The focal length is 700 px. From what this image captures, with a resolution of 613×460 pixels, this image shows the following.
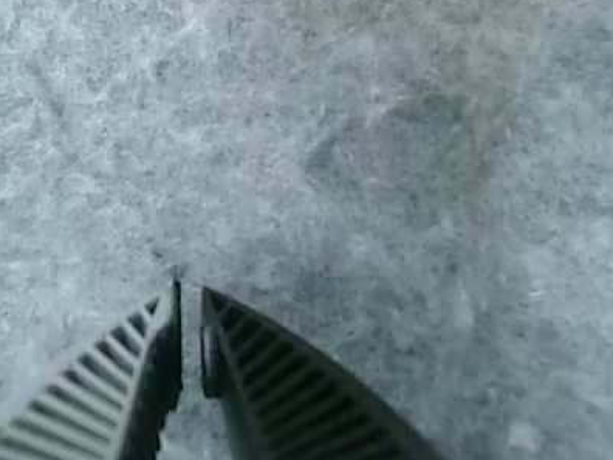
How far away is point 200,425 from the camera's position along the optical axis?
142 mm

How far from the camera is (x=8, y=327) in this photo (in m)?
0.145

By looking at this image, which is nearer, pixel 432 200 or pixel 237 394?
pixel 237 394

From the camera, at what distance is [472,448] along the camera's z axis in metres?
0.145

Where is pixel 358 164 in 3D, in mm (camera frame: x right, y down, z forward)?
(11, -14, 153)

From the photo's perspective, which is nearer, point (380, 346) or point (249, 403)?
point (249, 403)

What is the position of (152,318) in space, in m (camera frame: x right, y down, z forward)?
(-0.026, 0.015, 0.117)

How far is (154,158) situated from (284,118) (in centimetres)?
3.0

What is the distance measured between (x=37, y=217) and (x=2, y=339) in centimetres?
2.7

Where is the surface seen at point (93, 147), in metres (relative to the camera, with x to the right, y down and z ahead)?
(-0.047, -0.018, 0.153)

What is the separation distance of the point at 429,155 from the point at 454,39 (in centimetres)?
2.8

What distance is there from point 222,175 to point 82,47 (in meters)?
0.045

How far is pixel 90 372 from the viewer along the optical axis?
0.103 m

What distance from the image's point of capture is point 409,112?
15.6 centimetres

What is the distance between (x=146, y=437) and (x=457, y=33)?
0.111m

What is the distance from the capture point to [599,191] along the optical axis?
6.08 inches

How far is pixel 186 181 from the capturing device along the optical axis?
0.498ft

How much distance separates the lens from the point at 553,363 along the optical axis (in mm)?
148

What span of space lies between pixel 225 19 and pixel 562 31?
7.7cm

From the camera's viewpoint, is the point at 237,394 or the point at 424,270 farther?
the point at 424,270

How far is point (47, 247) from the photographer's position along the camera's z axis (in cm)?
14.8
